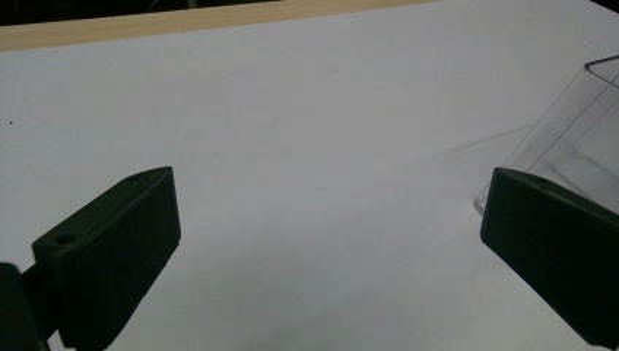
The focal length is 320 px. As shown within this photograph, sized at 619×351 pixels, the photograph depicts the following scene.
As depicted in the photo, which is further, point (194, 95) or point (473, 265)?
point (194, 95)

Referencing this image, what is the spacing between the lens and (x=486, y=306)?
170 millimetres

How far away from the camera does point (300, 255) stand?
0.179 m

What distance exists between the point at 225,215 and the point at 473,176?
0.578ft

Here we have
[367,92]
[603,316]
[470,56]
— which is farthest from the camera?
[470,56]

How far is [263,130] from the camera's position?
23.9 centimetres

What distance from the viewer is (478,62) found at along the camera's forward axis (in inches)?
13.03

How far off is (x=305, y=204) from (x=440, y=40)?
0.274 metres

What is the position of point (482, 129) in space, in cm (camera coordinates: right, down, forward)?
(14.6, -3.8, 26.2)

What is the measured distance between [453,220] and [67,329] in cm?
20.0

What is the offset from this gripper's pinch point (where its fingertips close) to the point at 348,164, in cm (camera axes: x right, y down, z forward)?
(1.8, -1.4, 11.3)

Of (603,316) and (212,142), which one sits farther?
(212,142)

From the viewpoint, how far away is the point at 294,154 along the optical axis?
0.743ft

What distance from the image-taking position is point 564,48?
368mm

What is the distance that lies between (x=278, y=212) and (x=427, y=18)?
332 millimetres

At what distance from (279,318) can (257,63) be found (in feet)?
0.736

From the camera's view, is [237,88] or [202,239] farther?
[237,88]

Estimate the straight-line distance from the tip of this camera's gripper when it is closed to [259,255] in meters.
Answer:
0.084

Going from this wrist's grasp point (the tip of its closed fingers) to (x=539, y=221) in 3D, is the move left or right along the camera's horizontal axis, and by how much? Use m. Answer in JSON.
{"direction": "right", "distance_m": 0.041}

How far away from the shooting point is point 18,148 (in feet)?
0.680

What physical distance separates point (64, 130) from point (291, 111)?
0.533 feet

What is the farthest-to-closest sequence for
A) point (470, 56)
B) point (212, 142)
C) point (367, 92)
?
point (470, 56) → point (367, 92) → point (212, 142)

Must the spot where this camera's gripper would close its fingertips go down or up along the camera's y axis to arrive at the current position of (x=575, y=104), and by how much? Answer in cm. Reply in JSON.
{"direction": "up", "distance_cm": 3.8}

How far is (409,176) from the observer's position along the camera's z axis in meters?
0.223

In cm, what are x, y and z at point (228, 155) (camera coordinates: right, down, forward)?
(-5.5, -1.3, 22.0)

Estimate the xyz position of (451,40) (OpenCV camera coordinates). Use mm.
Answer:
(163, -153, 356)

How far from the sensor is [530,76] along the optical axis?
1.060 feet
